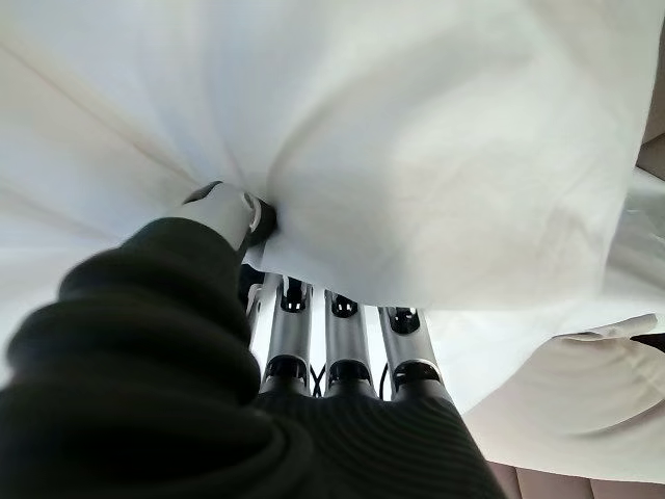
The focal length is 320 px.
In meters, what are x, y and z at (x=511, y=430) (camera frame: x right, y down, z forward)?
(0.283, 0.281, 0.468)

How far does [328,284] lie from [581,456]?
56.5cm

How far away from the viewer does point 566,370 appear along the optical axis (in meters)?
0.41

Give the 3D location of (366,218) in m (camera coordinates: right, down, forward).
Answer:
(0.021, -0.004, 0.119)

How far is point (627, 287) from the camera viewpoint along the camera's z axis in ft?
1.04

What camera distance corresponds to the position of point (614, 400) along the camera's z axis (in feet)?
1.35

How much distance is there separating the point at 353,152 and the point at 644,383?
546mm

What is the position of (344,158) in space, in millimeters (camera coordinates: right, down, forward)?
(12, -26, 116)

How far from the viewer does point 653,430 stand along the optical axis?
0.41 meters

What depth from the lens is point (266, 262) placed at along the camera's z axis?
0.12m

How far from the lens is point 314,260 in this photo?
120mm

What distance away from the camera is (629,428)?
415mm

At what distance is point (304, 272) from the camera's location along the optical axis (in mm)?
121

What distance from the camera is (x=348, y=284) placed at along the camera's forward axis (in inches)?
4.65
